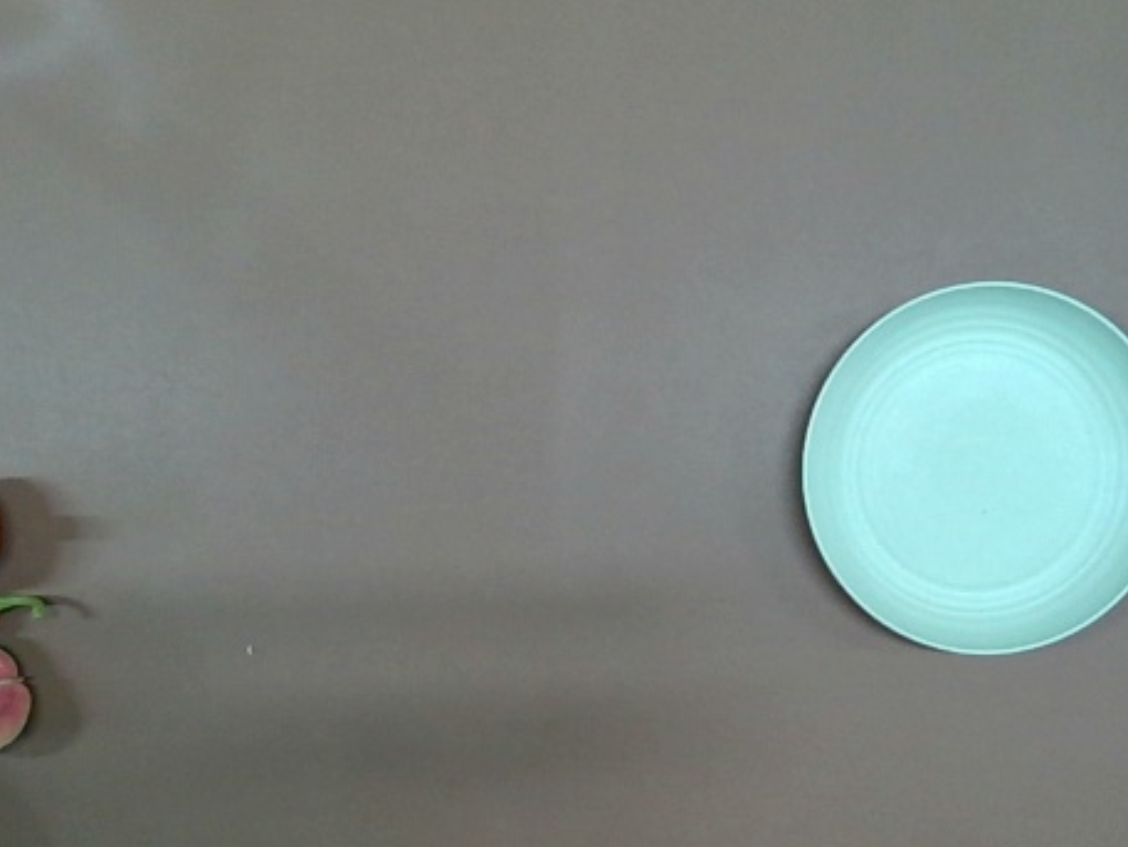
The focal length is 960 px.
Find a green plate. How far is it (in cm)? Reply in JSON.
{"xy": [991, 460], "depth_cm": 59.6}
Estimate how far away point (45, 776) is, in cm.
64.7
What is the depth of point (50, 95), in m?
0.61
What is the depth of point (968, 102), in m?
0.58
